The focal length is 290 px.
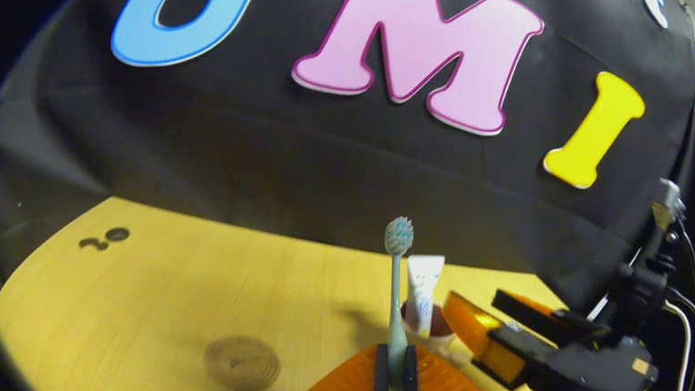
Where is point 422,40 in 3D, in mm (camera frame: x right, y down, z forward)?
(102, -279, 381)

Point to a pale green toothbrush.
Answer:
(398, 281)

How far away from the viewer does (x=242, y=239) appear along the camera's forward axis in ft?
1.784

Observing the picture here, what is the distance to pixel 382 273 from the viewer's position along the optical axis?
540mm

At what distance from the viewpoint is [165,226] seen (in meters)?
0.506

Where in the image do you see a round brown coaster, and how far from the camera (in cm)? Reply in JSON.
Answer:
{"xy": [240, 362], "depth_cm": 27.0}

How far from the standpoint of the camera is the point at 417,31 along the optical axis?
0.373m

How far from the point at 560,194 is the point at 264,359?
2.118 ft

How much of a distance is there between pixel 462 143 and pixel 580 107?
281mm

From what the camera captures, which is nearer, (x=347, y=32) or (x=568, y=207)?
(x=347, y=32)

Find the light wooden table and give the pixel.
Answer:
(120, 316)

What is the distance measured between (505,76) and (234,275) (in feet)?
1.935

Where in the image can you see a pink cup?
(438, 327)

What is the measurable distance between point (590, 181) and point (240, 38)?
2.465 ft

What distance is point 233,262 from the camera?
467 millimetres

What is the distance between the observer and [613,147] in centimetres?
43.7

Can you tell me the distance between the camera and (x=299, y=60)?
0.385m

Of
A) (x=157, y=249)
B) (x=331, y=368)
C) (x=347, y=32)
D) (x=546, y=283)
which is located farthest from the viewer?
(x=546, y=283)

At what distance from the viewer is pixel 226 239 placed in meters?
0.527

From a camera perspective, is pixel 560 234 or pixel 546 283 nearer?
pixel 560 234

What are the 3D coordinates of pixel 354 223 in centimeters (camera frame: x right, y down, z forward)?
(1.3, 6.1, 55.6)
